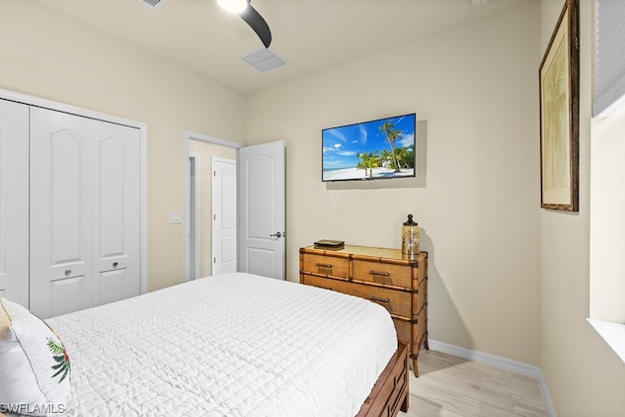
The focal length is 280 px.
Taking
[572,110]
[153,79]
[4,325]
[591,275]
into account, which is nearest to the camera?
[4,325]

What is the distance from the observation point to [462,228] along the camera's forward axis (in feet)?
8.07

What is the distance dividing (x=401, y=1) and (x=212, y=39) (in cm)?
168

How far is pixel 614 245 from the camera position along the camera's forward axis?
1062mm

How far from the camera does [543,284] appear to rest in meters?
2.06

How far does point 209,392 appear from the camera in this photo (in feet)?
3.03

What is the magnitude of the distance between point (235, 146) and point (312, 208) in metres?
1.40

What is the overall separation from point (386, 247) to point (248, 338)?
185 cm

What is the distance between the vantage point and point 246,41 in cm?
269

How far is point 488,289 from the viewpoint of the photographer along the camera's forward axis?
2360mm

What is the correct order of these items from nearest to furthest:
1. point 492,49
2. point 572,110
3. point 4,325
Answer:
point 4,325, point 572,110, point 492,49

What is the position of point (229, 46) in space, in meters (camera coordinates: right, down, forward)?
(-0.81, -1.58, 2.77)

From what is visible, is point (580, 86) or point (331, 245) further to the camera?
point (331, 245)

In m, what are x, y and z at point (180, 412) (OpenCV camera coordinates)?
(-0.39, 0.60, 0.83)

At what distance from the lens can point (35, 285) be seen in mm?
2117

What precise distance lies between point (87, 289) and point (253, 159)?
2.15 metres

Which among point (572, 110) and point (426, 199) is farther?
point (426, 199)

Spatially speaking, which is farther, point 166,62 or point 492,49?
point 166,62

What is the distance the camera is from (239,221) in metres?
3.84

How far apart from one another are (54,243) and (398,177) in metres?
2.91

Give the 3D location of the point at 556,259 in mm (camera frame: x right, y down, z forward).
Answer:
(1451, 302, 1682)

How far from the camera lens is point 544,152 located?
6.34ft

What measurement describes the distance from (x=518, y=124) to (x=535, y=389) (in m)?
1.98
